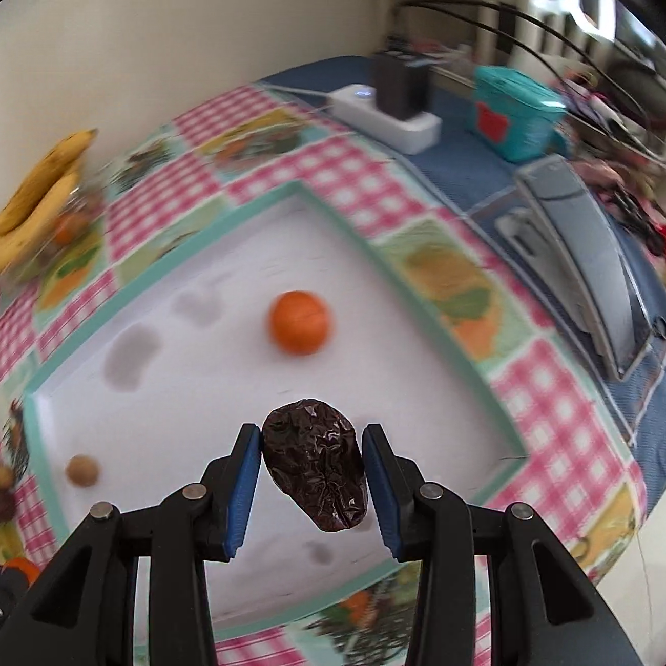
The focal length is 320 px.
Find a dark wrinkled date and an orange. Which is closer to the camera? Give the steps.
Dark wrinkled date: at (311, 454), depth ≈ 10.2 cm
Orange: at (299, 322), depth ≈ 16.2 cm
Compare the depths: 10.2 < 16.2
Closer to the camera: dark wrinkled date
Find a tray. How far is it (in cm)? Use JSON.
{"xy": [154, 387], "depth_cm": 19.4}
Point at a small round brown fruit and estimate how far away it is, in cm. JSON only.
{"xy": [83, 470], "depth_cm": 16.6}
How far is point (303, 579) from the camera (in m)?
0.14
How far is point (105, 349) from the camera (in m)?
0.21
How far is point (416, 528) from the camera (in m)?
0.07
